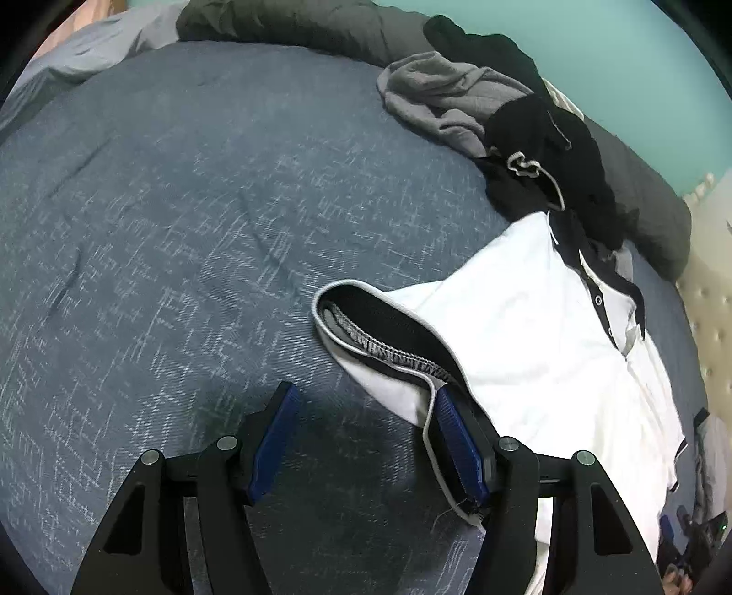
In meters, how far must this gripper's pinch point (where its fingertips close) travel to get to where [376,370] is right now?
0.010

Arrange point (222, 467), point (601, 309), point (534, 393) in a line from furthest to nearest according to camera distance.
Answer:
point (601, 309) > point (534, 393) > point (222, 467)

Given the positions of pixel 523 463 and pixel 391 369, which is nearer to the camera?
pixel 523 463

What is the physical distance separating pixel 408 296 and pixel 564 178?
34.9cm

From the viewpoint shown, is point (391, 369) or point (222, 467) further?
point (391, 369)

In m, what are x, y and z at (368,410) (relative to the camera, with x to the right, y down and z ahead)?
(0.001, 0.045, 0.126)

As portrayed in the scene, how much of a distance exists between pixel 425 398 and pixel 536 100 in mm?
433

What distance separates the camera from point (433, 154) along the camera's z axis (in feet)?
0.918

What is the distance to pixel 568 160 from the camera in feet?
0.943

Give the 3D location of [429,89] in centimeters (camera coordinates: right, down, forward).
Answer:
(9.0, -31.9, 30.2)

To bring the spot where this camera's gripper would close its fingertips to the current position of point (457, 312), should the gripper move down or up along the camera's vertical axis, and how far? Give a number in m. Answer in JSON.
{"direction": "up", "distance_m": 0.035}

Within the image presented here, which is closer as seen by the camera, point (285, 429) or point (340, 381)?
point (285, 429)

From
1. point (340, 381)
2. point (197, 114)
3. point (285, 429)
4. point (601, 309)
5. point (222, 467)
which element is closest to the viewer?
point (222, 467)

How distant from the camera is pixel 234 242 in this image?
0.145m

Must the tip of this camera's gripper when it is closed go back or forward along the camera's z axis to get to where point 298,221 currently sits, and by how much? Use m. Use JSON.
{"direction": "forward", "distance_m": 0.039}

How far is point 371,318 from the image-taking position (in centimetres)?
13.1

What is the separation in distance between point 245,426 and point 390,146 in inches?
11.27

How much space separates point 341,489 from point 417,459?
0.039 m

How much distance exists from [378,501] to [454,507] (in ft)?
0.135

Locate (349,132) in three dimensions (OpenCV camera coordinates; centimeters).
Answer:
(-1.8, -18.9, 25.3)

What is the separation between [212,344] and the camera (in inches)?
4.54

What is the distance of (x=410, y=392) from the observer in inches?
5.14

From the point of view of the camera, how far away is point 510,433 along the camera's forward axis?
0.128 m

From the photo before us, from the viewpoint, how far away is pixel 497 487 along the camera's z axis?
5.9cm

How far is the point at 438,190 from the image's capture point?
0.790ft

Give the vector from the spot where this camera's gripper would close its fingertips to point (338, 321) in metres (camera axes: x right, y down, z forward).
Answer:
(-0.013, -0.031, 0.002)

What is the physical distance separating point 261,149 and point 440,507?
0.278 meters
